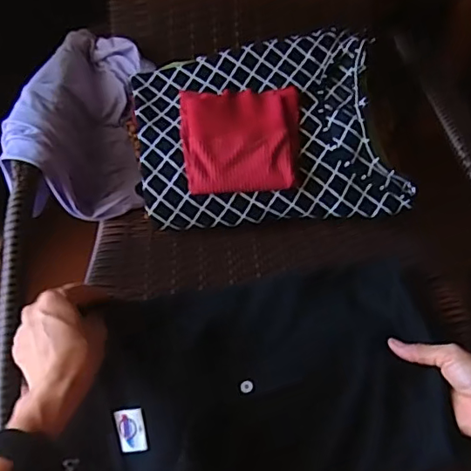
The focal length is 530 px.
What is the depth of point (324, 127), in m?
0.65
